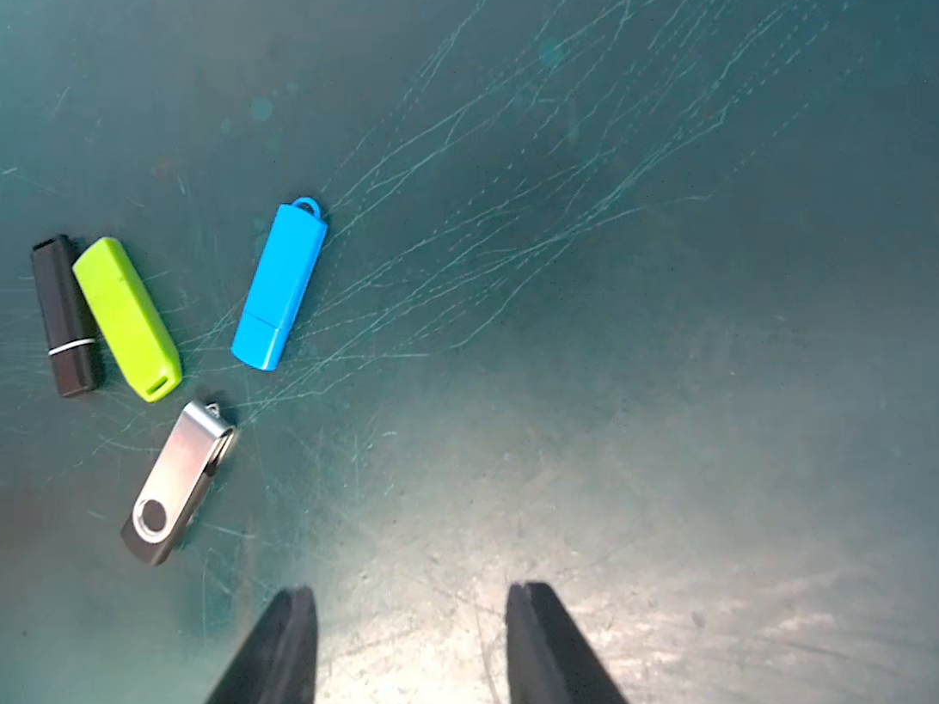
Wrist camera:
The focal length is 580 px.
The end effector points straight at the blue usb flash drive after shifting 0.03 meters to the left and 0.03 meters up.
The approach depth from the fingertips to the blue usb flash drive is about 0.12 meters.
